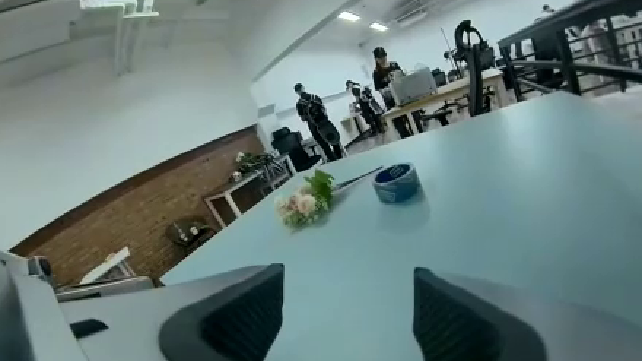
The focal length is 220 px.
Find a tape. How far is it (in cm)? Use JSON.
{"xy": [396, 181], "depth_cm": 39.4}
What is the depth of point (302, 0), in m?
2.476
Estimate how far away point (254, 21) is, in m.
2.948
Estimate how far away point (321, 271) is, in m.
0.310
